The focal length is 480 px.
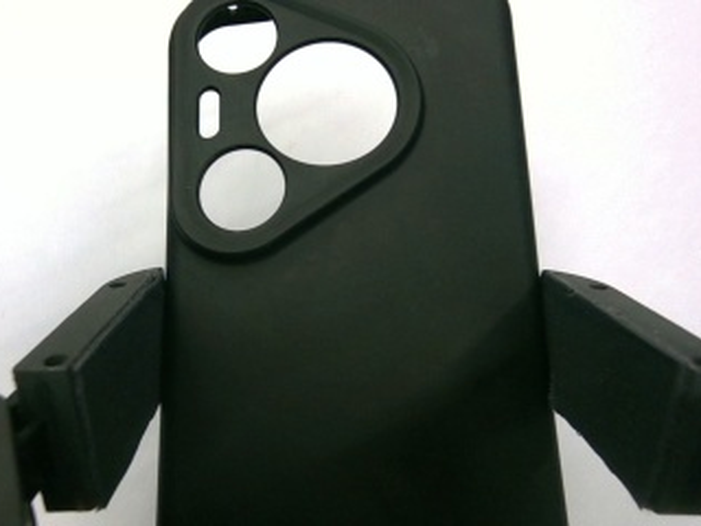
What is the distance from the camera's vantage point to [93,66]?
205 mm

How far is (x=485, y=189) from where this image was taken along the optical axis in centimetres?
8.8

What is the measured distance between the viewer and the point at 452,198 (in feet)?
0.28

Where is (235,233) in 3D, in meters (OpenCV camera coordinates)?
(-0.020, -0.005, 0.082)

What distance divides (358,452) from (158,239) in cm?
11.8

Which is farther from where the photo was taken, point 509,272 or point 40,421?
point 509,272

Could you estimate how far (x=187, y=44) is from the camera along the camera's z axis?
3.50 inches

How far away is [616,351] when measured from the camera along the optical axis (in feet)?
0.24

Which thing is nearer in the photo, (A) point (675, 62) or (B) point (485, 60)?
(B) point (485, 60)

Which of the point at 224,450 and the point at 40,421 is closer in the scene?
the point at 40,421

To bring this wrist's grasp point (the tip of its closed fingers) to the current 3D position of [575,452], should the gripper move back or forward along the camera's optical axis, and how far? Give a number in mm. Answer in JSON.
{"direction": "forward", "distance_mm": 31}

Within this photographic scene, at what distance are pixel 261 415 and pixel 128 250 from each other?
10.9 cm

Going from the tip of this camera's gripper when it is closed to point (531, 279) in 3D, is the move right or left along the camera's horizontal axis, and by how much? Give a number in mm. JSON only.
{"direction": "right", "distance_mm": 32}

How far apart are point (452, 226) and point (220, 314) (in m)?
0.04

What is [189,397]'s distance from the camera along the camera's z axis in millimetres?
79

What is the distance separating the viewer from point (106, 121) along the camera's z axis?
19.0 cm

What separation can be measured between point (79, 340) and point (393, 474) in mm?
54

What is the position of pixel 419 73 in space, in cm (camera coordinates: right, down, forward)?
(1.3, -3.5, 9.0)

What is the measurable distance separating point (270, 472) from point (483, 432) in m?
0.04

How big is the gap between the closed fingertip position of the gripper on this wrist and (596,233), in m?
0.12

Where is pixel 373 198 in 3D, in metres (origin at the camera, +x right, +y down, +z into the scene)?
(0.004, -0.011, 0.085)

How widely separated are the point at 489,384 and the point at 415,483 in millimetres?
21

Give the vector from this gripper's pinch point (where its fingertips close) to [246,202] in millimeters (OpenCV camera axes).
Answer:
(-39, -30, 63)

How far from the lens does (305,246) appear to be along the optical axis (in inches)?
3.25

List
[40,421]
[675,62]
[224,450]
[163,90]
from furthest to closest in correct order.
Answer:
1. [675,62]
2. [163,90]
3. [224,450]
4. [40,421]

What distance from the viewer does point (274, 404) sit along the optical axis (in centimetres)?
7.9

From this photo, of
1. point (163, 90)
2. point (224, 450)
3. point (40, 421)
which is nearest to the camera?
point (40, 421)
